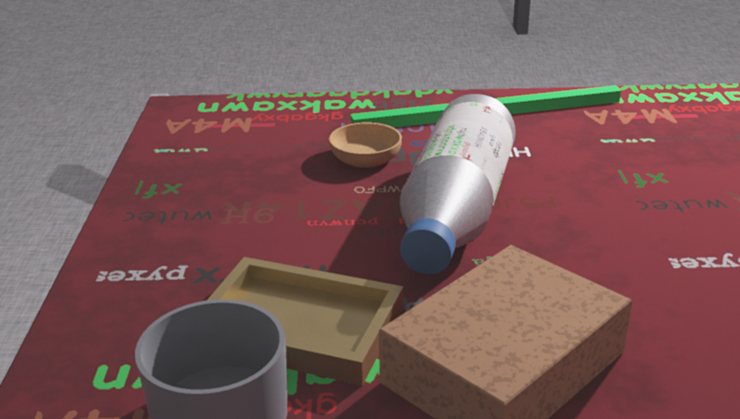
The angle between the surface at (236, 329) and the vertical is 2 degrees.
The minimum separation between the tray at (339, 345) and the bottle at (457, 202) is 0.7 in.
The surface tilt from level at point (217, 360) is 87 degrees.
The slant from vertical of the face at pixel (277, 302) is 90 degrees.
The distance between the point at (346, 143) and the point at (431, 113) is 3.3 in.
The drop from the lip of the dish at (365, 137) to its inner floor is 0.5 in.
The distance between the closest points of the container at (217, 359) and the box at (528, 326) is 1.8 in.
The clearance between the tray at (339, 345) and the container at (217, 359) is 0.3 in.
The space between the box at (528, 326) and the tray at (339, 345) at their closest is 0.3 in.
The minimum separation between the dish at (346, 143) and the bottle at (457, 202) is 1.1 in.
